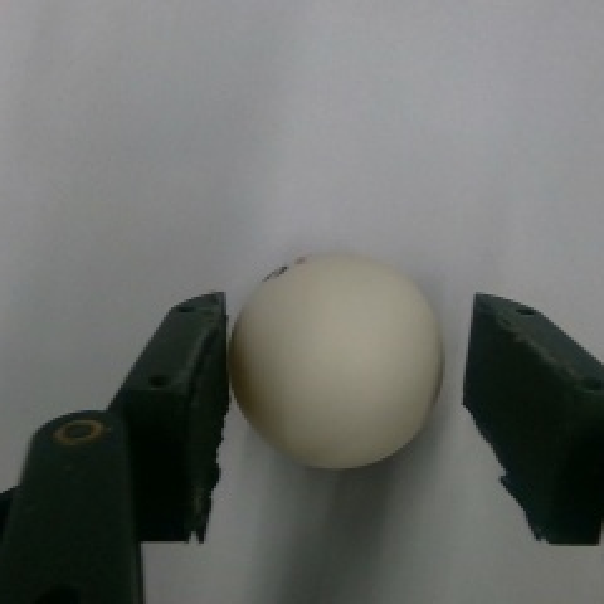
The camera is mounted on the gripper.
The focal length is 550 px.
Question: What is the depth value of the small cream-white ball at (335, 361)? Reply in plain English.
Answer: The small cream-white ball at (335, 361) is at a depth of 76 millimetres.

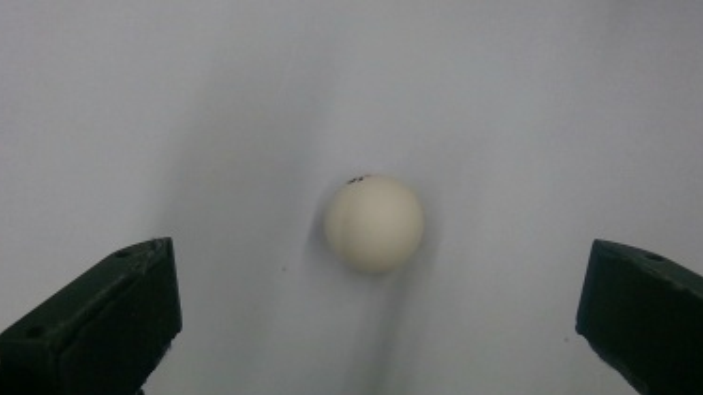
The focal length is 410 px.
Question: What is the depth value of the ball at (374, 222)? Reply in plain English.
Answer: The ball at (374, 222) is at a depth of 154 millimetres.

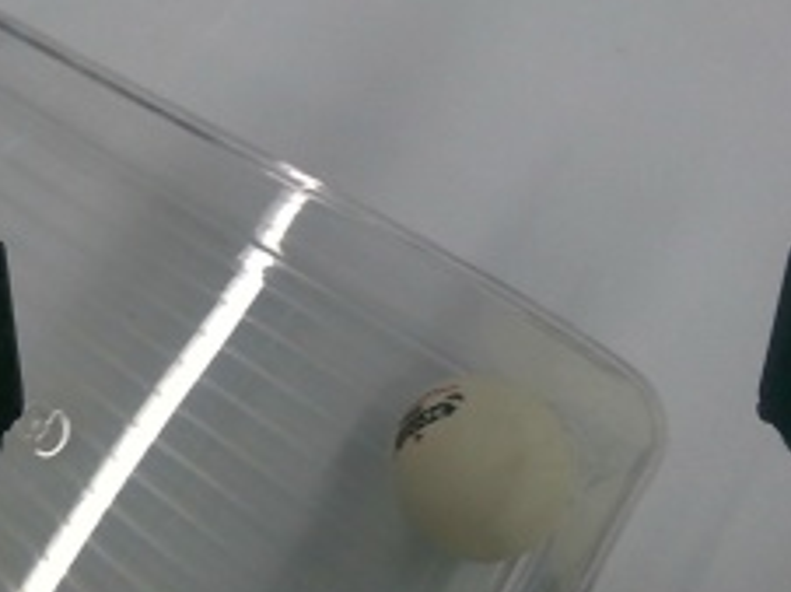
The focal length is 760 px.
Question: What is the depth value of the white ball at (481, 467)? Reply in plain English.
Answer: The white ball at (481, 467) is at a depth of 155 millimetres.

